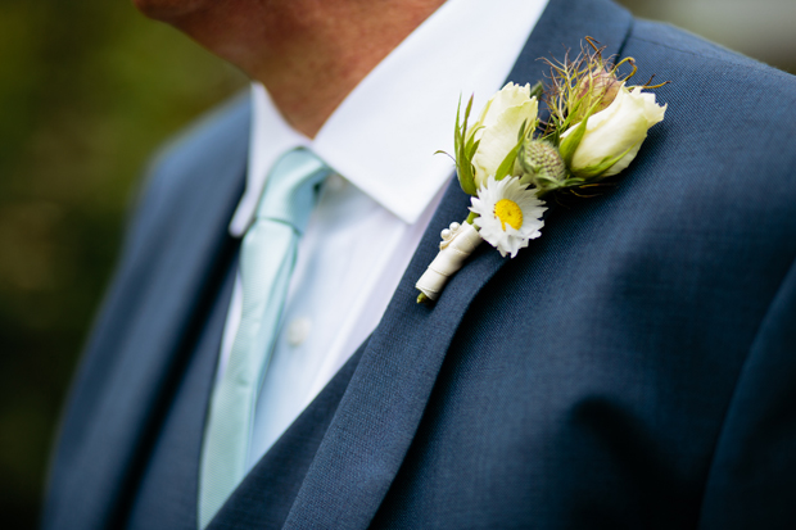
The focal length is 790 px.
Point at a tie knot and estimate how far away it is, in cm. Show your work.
Pixel: (292, 188)
Edges: (275, 220), (311, 152)
Span in the image = sqrt((311 - 275)^2 + (220 - 152)^2) = 77 px
Physical span: about 4.3 cm
Depth = focal length * physical span / span in the image = 790 * 4.3 / 77 = 44.1 cm
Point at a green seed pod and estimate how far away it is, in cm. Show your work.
Pixel: (542, 164)
Edges: (525, 143), (557, 186)
Span in the image = sqrt((557 - 525)^2 + (186 - 143)^2) = 54 px
Physical span: about 2.2 cm
Depth = focal length * physical span / span in the image = 790 * 2.2 / 54 = 32.2 cm
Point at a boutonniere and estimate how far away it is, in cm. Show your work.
Pixel: (539, 153)
Edges: (416, 284), (634, 63)
Span in the image = sqrt((634 - 416)^2 + (284 - 63)^2) = 310 px
Physical span: about 12.9 cm
Depth = focal length * physical span / span in the image = 790 * 12.9 / 310 = 32.9 cm
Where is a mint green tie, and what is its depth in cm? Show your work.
Pixel: (256, 324)
Edges: (204, 526), (299, 149)
Span in the image = sqrt((299 - 204)^2 + (526 - 149)^2) = 389 px
Physical span: about 21.0 cm
Depth = focal length * physical span / span in the image = 790 * 21.0 / 389 = 42.6 cm
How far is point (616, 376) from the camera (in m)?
0.311
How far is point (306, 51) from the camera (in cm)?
43.3
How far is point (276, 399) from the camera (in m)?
0.423
